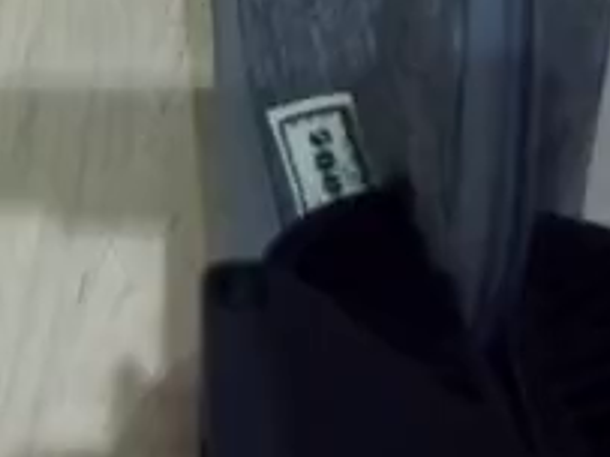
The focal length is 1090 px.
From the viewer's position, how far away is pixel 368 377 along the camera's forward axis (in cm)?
14.7

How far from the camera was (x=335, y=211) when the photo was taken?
0.176 meters

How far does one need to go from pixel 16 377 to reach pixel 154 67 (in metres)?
0.079

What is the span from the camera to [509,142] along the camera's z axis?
0.172 metres

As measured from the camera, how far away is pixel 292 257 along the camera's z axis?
0.555 feet

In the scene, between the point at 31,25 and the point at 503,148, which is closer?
the point at 503,148

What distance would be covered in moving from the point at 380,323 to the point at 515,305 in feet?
0.070

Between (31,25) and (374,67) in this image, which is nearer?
(374,67)

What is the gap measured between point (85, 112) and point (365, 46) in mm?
88

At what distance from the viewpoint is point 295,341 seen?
0.151m

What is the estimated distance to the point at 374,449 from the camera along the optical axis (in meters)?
0.138

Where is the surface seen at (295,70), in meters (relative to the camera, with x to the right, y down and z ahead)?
(-0.002, -0.029, 0.199)

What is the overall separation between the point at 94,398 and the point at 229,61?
9.1 cm

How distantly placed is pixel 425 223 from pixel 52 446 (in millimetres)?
119

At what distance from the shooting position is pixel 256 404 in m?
0.142

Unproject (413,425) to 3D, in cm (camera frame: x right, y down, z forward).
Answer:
(1.3, 2.5, 14.2)

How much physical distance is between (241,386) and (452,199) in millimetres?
49

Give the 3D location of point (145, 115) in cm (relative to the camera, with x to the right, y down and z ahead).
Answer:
(-3.8, -2.7, 25.5)

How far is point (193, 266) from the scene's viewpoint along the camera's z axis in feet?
0.840

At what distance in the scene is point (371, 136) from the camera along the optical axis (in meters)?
0.193
